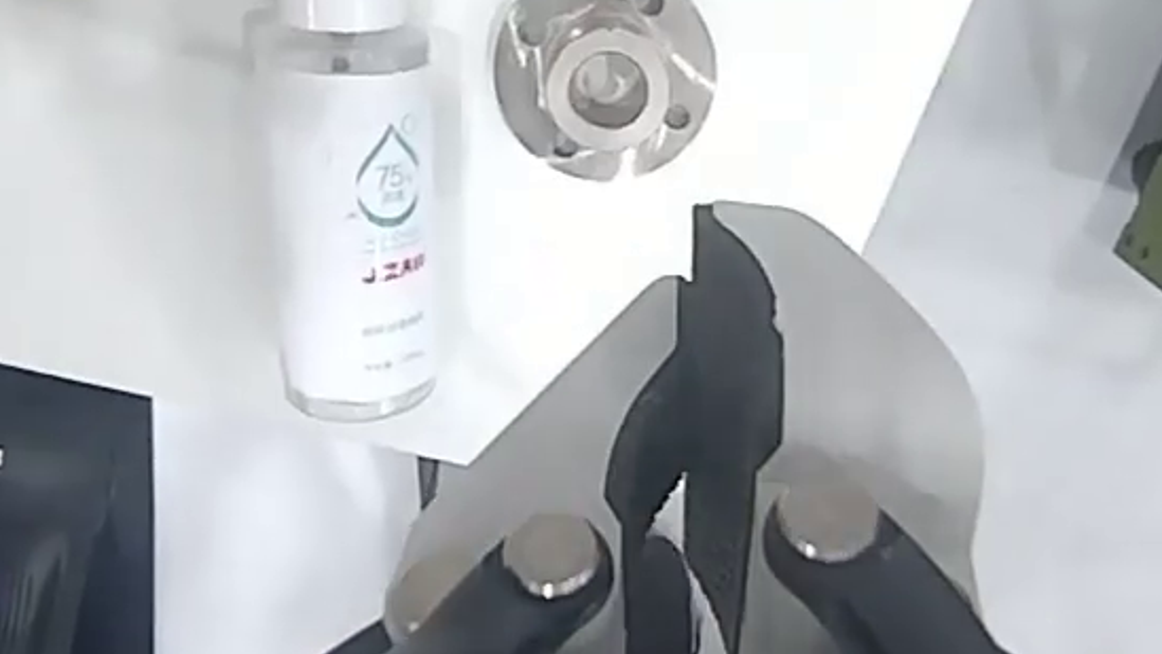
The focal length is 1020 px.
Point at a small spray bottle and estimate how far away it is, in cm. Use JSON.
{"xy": [341, 64], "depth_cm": 22.6}
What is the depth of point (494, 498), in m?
0.097
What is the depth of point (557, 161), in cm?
26.6
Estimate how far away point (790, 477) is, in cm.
9.6
